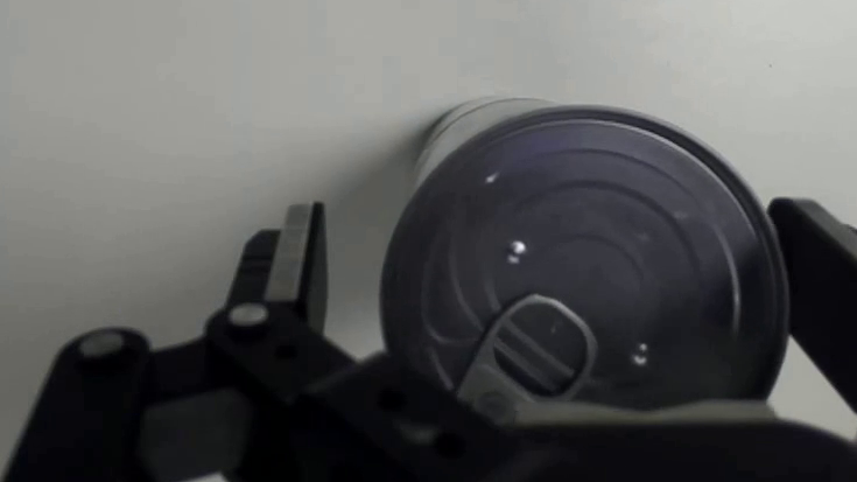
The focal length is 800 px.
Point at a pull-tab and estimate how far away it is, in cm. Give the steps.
Location: (538, 348)
Endpoints: (485, 334), (575, 392)
Span in the image = √((575 − 485)² + (392 − 334)²) = 107 px
True span ≈ 2.0 cm
Distance from the camera = focal length × true span ÷ span in the image = 800 × 2.0 ÷ 107 = 15.0 cm
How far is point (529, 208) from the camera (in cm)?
14.8
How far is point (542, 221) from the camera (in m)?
0.148
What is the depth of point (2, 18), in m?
0.365
